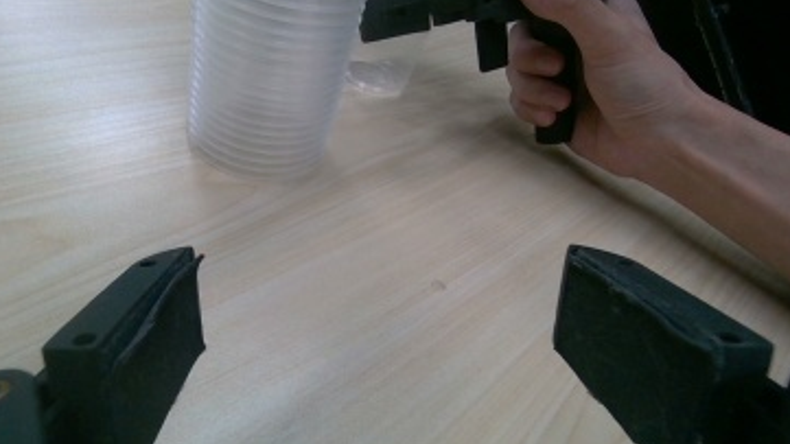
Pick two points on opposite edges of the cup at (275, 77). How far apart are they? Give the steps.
Physical size ≈ 6.6 cm
Edge pixels: (192, 74), (345, 80)
Apparent size = sqrt((345 - 192)^2 + (80 - 74)^2) = 153 px
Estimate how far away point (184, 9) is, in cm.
33.0
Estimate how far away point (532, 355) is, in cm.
18.9
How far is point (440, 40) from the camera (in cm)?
41.1
